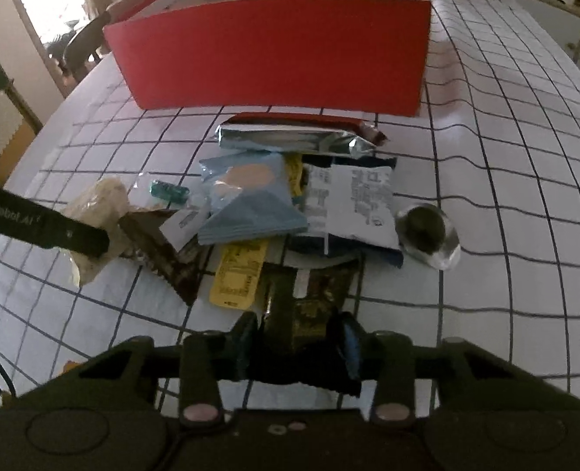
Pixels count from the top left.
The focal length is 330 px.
The dark brown packet at (x=165, y=251) is how far from the camera (millimeters)? 173
The light blue packet at (x=248, y=199) is how far from the camera (millimeters)? 177
Which is nearer in depth, the white packet at (x=360, y=203) or the spot at (x=456, y=19)? white packet at (x=360, y=203)
Guess how far the silver foil bar at (x=288, y=138) is from the lens. Measure in millimeters. 212
How far back is the red box at (x=270, y=54) relative to the yellow packet at (x=240, y=273), as seen by the camera (millimeters)? 45
Is the spot at (x=522, y=313) or the spot at (x=430, y=138) the nearer one? spot at (x=522, y=313)
Using depth, how far is the silver foil bar at (x=288, y=138) from the white packet at (x=360, y=203) (millimeters)? 67
Can you tell how far the spot at (x=197, y=29) is from the camera (millimeters)? 210
